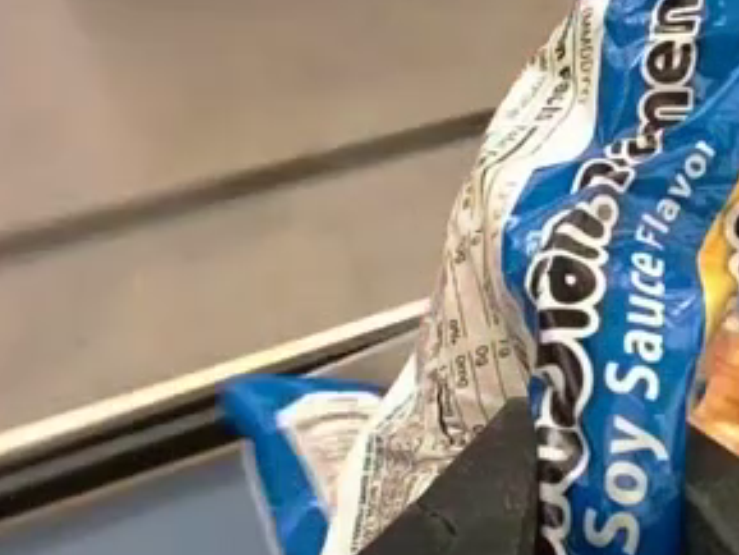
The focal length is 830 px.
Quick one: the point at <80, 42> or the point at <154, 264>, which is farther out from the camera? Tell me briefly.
The point at <80, 42>.
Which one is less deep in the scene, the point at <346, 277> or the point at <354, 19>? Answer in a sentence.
The point at <346, 277> is the nearer one.
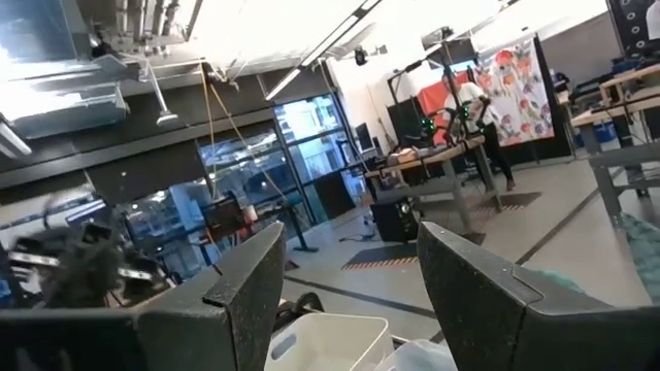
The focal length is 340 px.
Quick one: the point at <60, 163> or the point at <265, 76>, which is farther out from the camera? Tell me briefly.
The point at <265, 76>.
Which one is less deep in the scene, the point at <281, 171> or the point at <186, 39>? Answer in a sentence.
The point at <186, 39> is the nearer one.
